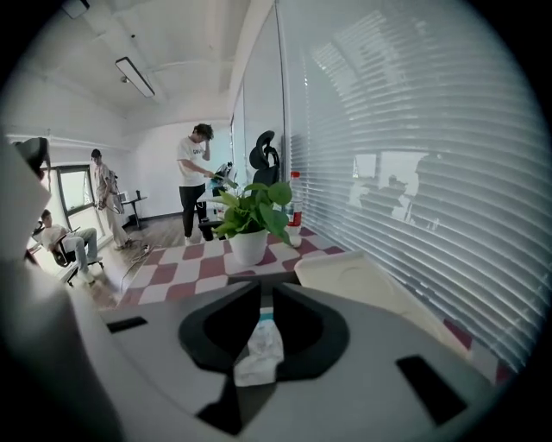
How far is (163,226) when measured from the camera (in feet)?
8.584

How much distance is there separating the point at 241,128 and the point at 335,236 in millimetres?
1972

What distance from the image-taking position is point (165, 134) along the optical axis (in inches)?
98.91

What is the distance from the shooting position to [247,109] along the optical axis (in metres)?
1.253

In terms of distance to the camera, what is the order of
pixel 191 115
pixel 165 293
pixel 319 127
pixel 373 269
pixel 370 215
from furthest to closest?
pixel 191 115
pixel 319 127
pixel 370 215
pixel 165 293
pixel 373 269

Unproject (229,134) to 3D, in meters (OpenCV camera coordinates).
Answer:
(-1.107, -2.343, 3.101)

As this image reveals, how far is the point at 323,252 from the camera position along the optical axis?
373 millimetres

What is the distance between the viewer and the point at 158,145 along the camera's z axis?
2539 millimetres

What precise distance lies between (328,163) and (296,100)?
0.380 metres

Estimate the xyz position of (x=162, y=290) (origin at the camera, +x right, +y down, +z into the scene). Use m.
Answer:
(-0.241, 0.158, 0.220)

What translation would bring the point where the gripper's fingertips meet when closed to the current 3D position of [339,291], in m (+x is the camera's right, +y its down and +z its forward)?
(0.104, 0.048, 0.051)

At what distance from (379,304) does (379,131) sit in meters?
0.371

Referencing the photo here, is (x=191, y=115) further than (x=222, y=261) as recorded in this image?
Yes

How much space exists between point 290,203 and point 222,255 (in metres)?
0.284

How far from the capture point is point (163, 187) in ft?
9.617

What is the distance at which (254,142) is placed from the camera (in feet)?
3.809

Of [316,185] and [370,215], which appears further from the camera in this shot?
[316,185]

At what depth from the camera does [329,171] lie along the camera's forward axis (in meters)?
0.427

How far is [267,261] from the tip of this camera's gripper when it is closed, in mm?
246

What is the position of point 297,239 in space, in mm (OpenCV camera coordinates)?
(90, 64, 417)

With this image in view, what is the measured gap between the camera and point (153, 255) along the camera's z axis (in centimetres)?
33.6

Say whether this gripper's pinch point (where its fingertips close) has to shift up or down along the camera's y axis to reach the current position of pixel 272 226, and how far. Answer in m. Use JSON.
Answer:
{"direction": "up", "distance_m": 0.042}

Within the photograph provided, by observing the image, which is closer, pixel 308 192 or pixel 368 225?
pixel 368 225

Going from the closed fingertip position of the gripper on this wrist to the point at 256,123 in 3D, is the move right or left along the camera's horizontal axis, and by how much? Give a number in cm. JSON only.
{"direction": "left", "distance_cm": 11.9}

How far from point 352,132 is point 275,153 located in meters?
0.428

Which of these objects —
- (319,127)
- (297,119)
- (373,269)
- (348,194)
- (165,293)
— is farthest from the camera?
(297,119)

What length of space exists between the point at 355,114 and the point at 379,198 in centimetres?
25.1
